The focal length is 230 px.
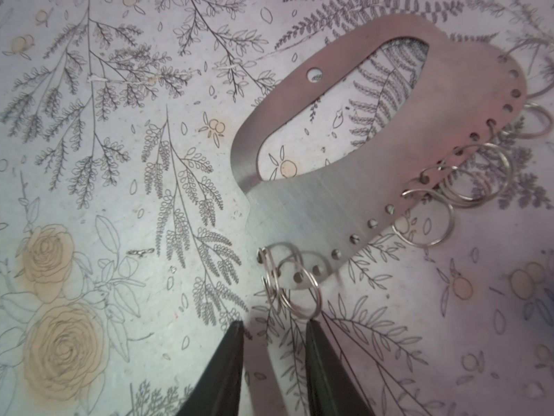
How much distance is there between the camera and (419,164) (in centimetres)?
10.8

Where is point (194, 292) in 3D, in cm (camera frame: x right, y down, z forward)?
(-3.7, 3.6, 10.5)

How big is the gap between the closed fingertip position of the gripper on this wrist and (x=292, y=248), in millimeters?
34

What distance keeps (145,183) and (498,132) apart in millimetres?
170

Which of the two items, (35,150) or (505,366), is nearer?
(505,366)

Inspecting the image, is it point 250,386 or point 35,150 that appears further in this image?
point 35,150

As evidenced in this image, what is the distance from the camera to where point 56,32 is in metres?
0.132

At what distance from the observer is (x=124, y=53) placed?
0.127m

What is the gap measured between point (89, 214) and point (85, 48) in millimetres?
91

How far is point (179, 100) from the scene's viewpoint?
12.0 centimetres

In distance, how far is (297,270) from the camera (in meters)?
0.104

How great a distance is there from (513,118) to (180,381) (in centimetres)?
18.5

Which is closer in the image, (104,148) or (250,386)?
(250,386)

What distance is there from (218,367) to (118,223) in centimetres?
8.2

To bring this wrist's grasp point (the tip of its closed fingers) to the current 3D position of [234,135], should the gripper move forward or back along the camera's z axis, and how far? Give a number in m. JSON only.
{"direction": "forward", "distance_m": 0.021}

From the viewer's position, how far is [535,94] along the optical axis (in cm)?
11.1

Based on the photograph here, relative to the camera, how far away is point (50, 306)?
108 mm

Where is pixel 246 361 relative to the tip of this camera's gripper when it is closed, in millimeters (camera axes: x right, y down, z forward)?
(-11, 13, 4)

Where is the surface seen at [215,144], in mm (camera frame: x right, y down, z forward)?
(-31, -30, 116)

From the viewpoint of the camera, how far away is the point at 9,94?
0.127 m

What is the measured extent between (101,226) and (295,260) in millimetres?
95

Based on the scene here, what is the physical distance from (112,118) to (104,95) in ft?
0.048

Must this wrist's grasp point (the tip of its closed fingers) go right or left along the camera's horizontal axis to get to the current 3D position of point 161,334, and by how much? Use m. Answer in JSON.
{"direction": "left", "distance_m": 0.049}

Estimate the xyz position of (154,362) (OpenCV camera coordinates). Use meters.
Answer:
(-0.053, 0.062, 0.102)

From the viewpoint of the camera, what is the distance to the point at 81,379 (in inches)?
4.04
